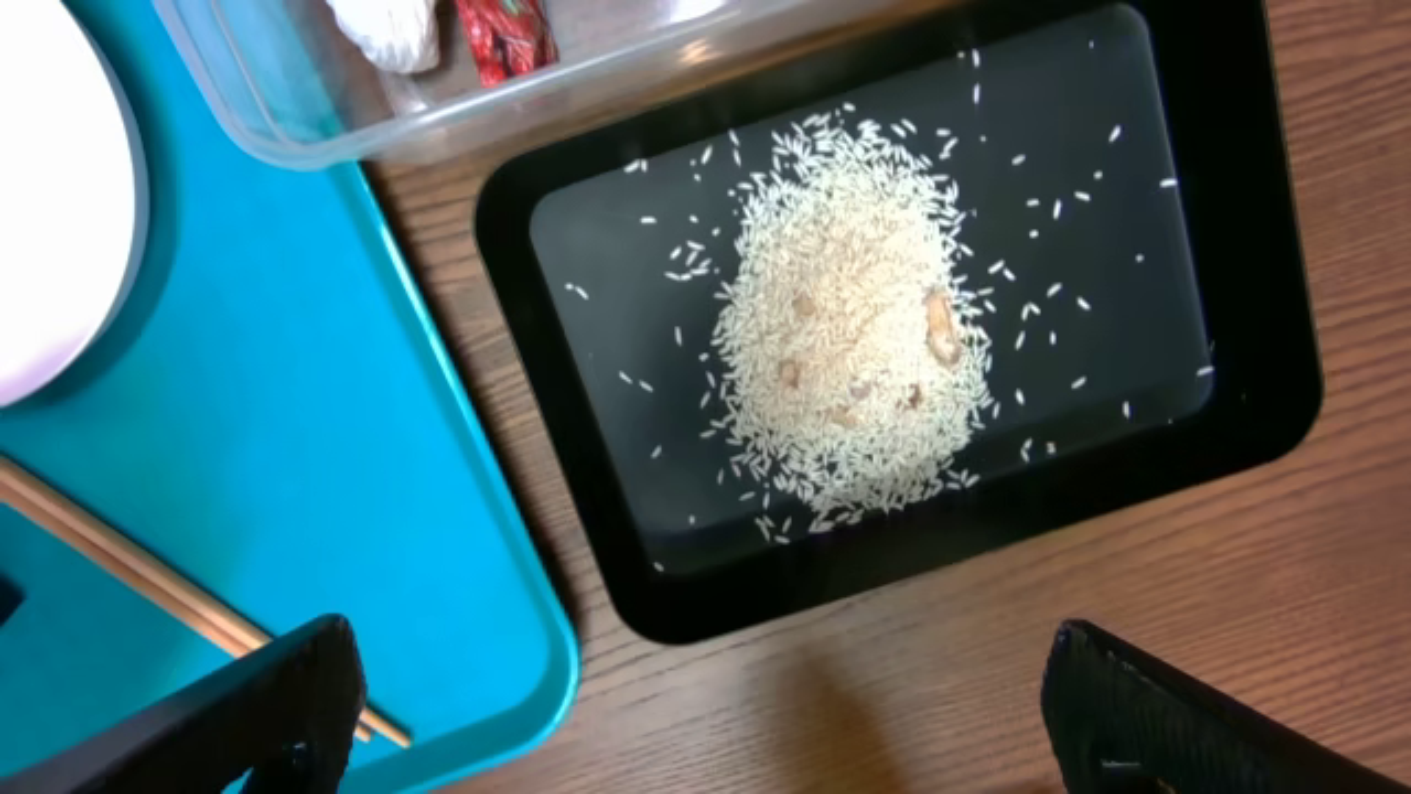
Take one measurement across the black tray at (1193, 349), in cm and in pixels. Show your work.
True size ≈ 28.2 cm
Opposite edges: (546, 415), (1287, 178)
Apparent size = √((1287 - 546)² + (415 - 178)²) = 778 px
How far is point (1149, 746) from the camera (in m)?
0.074
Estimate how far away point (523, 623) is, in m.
0.306
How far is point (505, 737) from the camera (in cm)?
30.5
